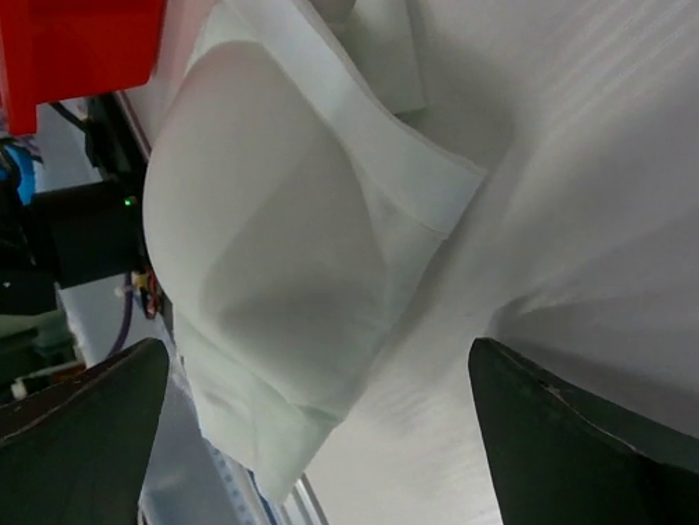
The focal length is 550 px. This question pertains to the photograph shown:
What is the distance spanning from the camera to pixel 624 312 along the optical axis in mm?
120

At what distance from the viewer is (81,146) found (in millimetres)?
466

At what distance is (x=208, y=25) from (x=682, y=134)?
0.15 metres

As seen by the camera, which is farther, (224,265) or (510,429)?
(224,265)

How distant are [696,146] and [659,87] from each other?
0.51 inches

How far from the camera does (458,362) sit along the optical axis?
6.56 inches

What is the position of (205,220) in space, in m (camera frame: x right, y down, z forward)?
(-0.041, -0.012, 0.156)

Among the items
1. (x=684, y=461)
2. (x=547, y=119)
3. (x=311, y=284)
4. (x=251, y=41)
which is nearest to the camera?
(x=684, y=461)

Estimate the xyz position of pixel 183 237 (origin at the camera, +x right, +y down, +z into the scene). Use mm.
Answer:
(-50, -7, 162)

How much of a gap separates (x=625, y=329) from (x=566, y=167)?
3.8cm

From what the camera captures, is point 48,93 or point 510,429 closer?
point 510,429

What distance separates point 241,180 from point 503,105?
0.07 metres

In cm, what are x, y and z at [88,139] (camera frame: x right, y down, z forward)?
(-19.7, -9.2, 40.5)

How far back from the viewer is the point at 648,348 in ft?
0.39

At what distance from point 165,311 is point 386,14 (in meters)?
0.30

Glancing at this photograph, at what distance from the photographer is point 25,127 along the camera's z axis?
26.2cm

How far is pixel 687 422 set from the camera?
0.378 feet

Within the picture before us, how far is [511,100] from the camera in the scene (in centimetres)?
12.9

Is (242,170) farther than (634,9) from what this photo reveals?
Yes

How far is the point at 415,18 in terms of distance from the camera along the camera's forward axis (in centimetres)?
14.5

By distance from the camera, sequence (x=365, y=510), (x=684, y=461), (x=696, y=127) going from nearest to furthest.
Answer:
(x=684, y=461), (x=696, y=127), (x=365, y=510)

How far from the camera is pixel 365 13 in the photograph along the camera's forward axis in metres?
0.15

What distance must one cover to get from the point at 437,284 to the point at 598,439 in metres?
0.09
